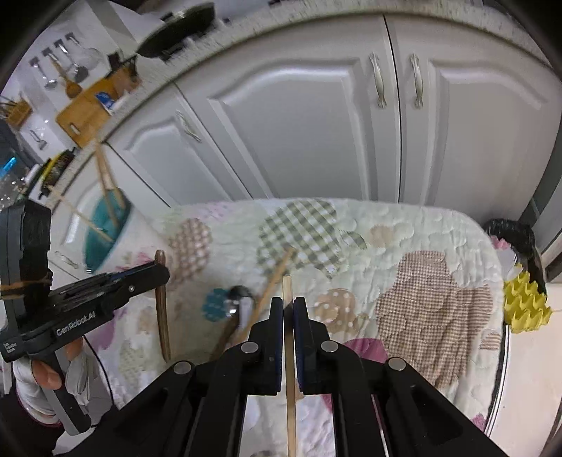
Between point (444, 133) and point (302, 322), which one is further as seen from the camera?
point (444, 133)

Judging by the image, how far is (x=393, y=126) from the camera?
0.33 meters

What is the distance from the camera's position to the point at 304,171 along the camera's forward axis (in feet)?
1.70

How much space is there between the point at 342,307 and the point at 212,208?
0.25m

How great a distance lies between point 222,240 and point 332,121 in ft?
1.03

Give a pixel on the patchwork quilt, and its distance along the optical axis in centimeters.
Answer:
[404, 264], 18.6 centimeters

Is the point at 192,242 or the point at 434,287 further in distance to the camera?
the point at 192,242

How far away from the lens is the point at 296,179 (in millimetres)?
551

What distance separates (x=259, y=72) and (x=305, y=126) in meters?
0.15

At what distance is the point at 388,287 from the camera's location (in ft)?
0.60

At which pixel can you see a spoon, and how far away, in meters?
(239, 295), 0.218 meters

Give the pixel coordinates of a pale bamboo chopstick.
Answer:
(289,397)

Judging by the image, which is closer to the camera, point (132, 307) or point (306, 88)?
point (132, 307)

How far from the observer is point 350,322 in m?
0.18

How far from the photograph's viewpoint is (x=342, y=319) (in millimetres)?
184

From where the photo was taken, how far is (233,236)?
285 mm

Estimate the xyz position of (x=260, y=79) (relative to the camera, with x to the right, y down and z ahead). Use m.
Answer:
(-0.043, -0.323, 0.318)

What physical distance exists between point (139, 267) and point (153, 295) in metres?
0.15

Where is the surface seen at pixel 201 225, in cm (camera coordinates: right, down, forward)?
(-12.8, -3.8, 32.3)

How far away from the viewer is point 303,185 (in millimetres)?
565
